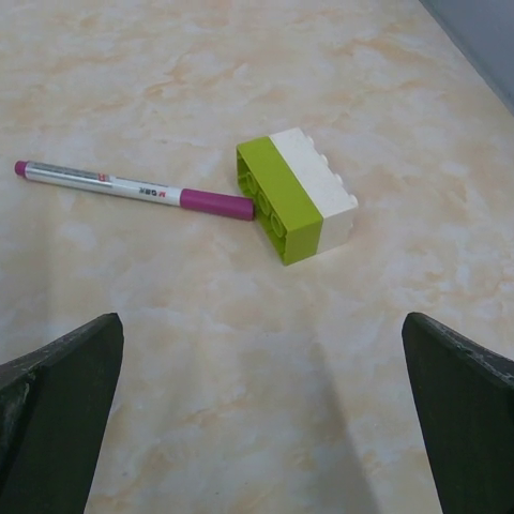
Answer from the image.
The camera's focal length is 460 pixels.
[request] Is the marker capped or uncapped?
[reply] Capped
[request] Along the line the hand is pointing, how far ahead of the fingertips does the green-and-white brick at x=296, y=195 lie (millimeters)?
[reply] 95 mm more.
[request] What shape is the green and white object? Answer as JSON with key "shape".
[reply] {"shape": "rectangular block"}
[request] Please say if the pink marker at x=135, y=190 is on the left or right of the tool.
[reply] That's left.
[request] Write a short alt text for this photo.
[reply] A purple and silver marker lies next to a green and white toy brick block on a marbled surface, with dark gripper fingers in view.
